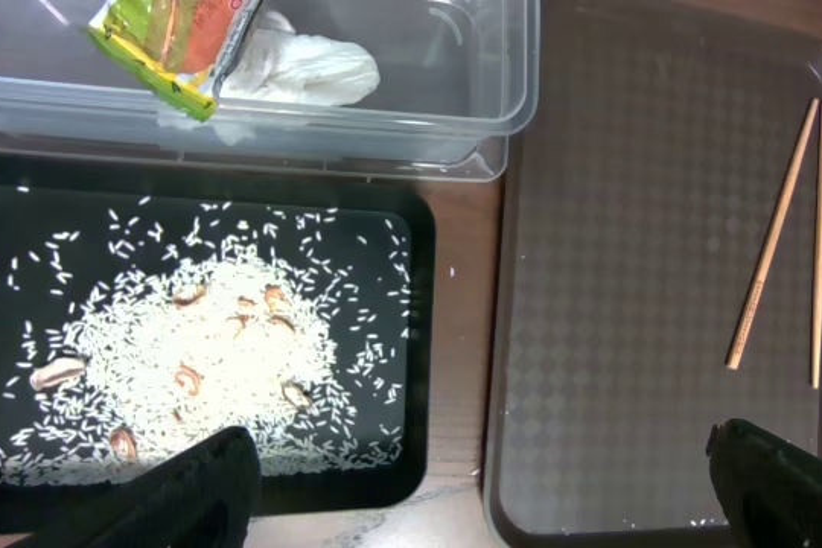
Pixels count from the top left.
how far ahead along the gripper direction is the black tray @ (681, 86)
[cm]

34.5 centimetres

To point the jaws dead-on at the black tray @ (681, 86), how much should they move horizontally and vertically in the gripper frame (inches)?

6.3 inches right and 1.4 inches up

